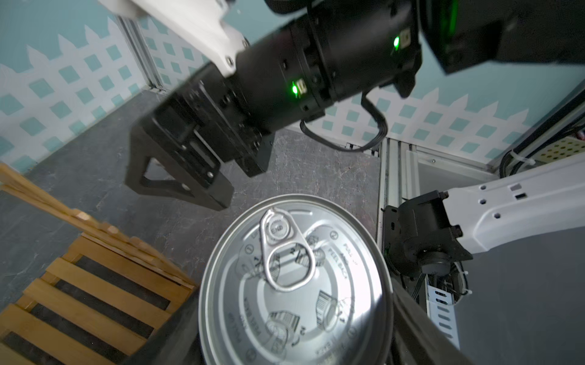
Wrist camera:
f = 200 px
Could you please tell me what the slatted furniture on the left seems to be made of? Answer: It looks like wood.
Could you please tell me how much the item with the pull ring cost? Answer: Sorry, the photo can't show its price.
Give the depth of the surface at (261, 117) relative to the camera. Report lengths in inches. Answer: 5.2 in
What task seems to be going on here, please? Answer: Handling a can with robot arms.
